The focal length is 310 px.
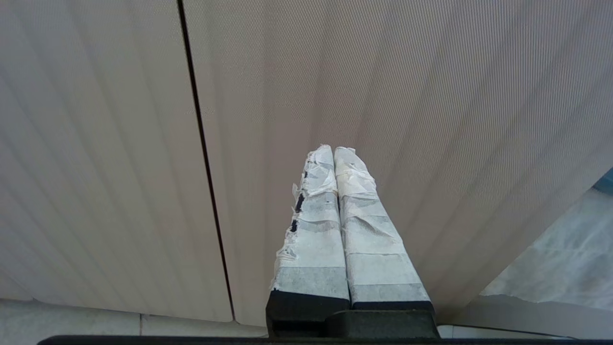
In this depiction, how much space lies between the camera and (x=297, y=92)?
26.7 cm

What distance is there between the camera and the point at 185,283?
53.1 cm

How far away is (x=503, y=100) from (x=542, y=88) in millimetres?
30

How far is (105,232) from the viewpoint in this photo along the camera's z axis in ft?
1.42

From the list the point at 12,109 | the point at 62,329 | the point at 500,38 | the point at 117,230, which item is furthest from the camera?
the point at 62,329

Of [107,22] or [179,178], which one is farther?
[179,178]

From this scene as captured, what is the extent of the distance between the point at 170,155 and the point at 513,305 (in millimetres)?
597

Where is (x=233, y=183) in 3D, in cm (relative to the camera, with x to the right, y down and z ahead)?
(-8.3, 0.7, 34.9)

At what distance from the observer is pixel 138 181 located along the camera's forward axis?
1.162 ft

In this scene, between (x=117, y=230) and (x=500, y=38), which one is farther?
(x=117, y=230)

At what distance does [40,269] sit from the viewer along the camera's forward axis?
525 millimetres

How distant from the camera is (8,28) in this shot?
9.52 inches

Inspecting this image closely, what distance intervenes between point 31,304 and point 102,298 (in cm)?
20.9

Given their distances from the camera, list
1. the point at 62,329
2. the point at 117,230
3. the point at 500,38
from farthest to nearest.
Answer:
the point at 62,329
the point at 117,230
the point at 500,38

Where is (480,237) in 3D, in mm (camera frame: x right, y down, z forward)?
(223, 77, 396)

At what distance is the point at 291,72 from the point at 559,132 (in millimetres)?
250

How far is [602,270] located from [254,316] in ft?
1.92

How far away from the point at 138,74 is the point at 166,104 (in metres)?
0.03

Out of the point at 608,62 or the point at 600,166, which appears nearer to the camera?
the point at 608,62

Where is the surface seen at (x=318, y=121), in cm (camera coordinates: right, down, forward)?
(1.0, -5.2, 28.6)

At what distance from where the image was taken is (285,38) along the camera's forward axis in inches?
9.28

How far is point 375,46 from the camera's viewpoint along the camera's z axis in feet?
0.78

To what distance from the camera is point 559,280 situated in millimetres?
468
